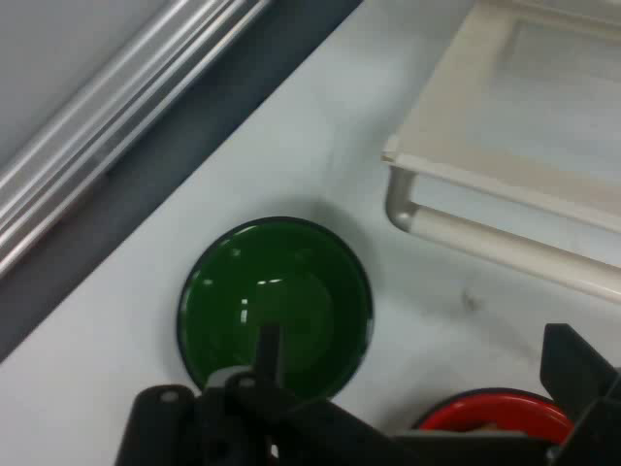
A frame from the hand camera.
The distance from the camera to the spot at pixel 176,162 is 58.3 centimetres.
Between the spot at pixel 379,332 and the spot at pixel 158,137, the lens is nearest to the spot at pixel 379,332.
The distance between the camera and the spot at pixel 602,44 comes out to 52.7 centimetres.
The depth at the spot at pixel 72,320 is 54.1 centimetres.
